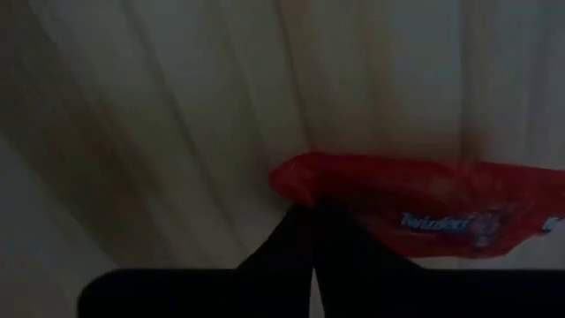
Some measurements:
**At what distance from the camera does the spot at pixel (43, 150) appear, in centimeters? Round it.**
Depth: 8 cm.

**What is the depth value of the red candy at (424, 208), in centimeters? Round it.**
That's 10 cm.

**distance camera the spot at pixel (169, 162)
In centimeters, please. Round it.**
Looks like 9 cm.

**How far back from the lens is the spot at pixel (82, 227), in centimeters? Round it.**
Close to 9 cm.

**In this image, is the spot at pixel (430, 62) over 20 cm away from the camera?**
No

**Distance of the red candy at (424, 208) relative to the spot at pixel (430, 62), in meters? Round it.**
Roughly 0.05 m.

